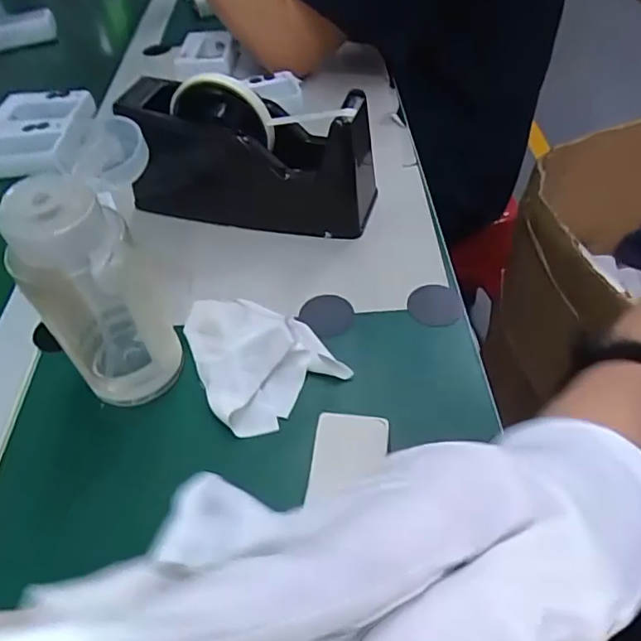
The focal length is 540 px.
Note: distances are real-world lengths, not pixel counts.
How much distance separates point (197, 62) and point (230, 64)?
0.125 ft

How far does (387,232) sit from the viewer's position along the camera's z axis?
43.8 cm

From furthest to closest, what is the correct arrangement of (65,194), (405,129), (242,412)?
(405,129)
(242,412)
(65,194)

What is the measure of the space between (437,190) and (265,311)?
0.38 m

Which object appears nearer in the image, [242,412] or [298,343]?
[242,412]

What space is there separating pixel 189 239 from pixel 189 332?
0.12 metres

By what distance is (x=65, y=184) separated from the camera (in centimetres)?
27.4

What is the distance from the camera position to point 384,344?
361 millimetres

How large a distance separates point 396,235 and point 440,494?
1.079ft

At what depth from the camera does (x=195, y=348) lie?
36.5cm

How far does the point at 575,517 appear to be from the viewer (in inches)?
4.76

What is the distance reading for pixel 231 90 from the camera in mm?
397

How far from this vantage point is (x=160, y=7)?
0.93 metres

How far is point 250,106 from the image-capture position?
402 millimetres

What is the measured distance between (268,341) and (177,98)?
21.3cm

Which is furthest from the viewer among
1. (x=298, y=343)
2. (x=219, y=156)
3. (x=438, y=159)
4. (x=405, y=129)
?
(x=438, y=159)

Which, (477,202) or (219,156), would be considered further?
(477,202)

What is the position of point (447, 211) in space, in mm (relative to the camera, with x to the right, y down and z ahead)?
(169, -145, 716)

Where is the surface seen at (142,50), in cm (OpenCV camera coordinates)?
(-24.1, -36.4, 72.6)

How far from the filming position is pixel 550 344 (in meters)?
0.83

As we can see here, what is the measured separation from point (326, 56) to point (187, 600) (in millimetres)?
632

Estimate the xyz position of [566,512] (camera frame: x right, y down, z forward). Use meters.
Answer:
(0.055, 0.043, 0.121)

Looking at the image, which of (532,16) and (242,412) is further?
(532,16)
